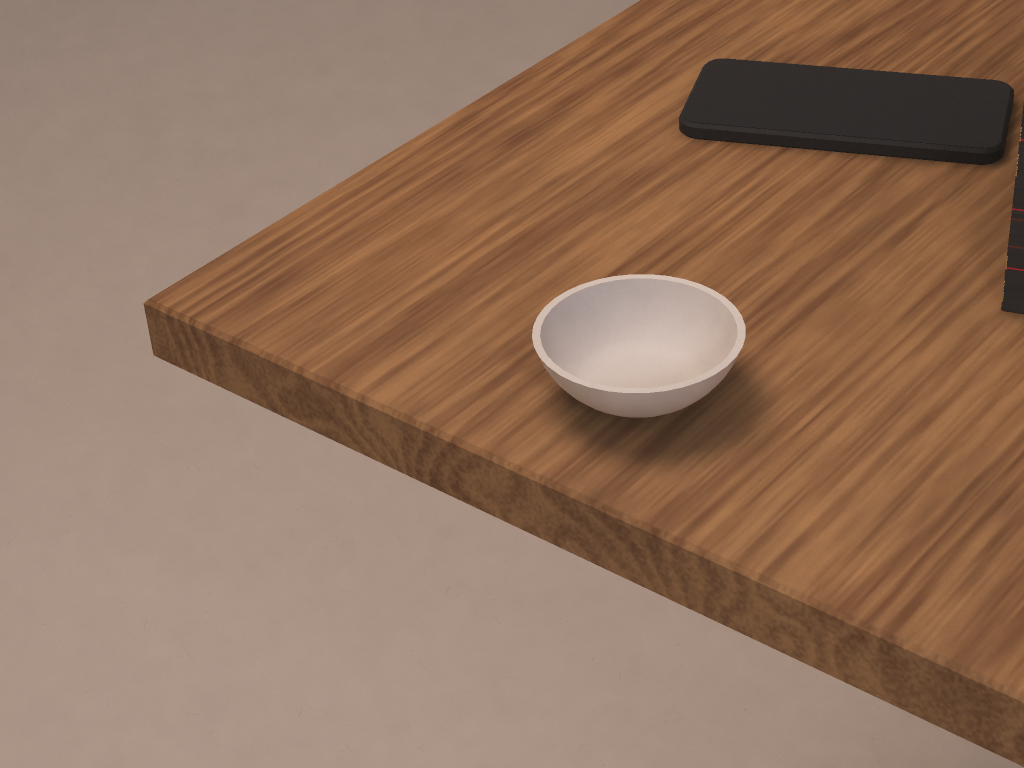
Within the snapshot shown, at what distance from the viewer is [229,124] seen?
255.7 cm

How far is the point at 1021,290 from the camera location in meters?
0.749

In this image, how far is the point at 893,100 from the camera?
0.888 m

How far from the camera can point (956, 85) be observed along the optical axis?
897mm

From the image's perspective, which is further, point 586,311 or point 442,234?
point 442,234

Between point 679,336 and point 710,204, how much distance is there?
11.5 cm

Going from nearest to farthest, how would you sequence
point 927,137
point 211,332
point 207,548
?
point 211,332 < point 927,137 < point 207,548

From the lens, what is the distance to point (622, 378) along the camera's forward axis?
72.8 centimetres

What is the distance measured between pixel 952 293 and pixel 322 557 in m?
1.132

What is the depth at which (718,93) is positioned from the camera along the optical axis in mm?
903

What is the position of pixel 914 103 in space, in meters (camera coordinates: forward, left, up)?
(0.885, -0.183, 0.128)

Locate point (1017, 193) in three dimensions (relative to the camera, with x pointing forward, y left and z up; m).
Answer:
(0.727, -0.189, 0.071)

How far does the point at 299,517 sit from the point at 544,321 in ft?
3.884

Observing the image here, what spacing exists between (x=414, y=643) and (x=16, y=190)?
1.012 metres

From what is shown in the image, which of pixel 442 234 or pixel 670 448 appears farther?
pixel 442 234

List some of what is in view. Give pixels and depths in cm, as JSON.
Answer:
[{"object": "bowl", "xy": [639, 343], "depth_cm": 74.4}]

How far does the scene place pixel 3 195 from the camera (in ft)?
7.981

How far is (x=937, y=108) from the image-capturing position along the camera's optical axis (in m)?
0.880
